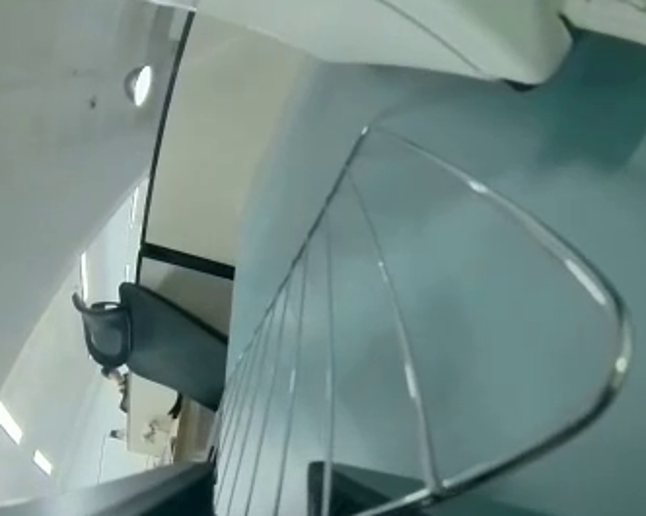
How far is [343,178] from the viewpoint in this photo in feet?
0.74

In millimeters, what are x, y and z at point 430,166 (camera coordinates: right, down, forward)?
(50, -43, 138)

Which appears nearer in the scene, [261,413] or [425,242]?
[425,242]

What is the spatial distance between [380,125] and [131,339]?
871 mm

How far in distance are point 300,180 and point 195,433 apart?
0.99 meters

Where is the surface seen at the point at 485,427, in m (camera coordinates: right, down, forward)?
(0.049, 0.046, 0.074)

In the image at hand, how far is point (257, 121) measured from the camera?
60.0cm

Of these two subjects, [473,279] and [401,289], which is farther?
[401,289]

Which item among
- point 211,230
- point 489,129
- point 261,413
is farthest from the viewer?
point 211,230

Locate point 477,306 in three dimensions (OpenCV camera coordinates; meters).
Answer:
(0.051, 0.014, 0.094)

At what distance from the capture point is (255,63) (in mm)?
533

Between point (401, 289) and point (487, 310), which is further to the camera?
point (401, 289)

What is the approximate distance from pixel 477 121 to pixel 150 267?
833 mm

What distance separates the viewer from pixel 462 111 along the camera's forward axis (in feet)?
0.42

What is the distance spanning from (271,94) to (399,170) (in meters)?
0.52

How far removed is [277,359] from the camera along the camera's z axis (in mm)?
230

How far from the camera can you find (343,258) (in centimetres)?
19.2

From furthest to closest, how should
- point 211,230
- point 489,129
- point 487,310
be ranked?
1. point 211,230
2. point 489,129
3. point 487,310

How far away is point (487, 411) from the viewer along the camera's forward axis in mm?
76

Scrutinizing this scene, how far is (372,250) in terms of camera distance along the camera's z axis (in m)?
0.16

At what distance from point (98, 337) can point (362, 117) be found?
2.928ft

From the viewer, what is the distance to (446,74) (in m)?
0.14

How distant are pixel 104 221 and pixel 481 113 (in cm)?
414.5
